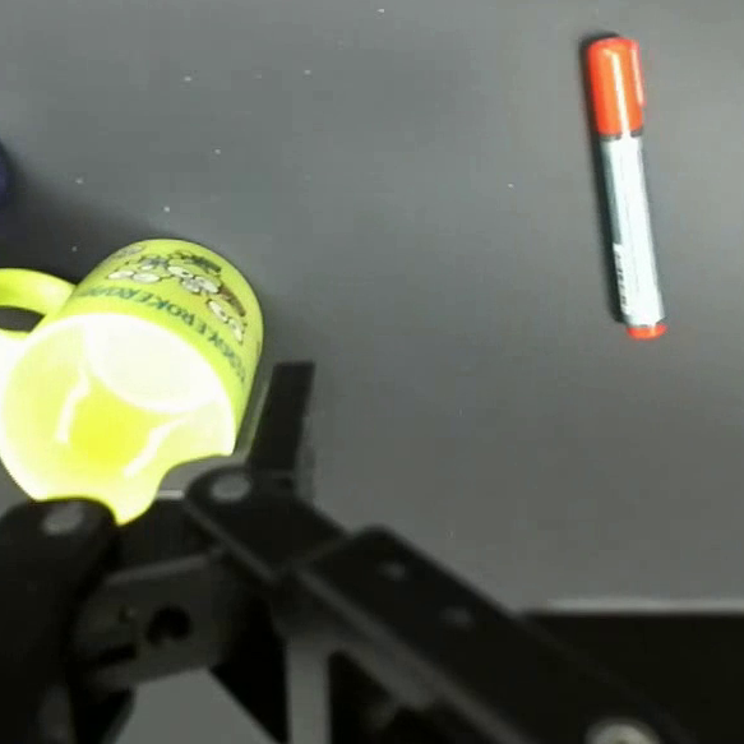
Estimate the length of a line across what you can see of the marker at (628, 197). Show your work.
Real size ≈ 13.3 cm
Endpoints: (611, 37), (643, 338)
Size in pixels = √((643 - 611)² + (338 - 37)²) = 303 px
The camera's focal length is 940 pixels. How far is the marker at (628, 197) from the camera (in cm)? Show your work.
Distance = focal length · real size / size in pixels = 940 · 13.3 / 303 = 41.3 cm
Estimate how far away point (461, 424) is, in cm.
44.8
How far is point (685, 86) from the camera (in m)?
0.40
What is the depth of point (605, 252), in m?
0.42
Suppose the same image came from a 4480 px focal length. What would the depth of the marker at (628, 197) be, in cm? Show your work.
Distance = focal length · real size / size in pixels = 4480 · 13.3 / 303 = 196.6 cm
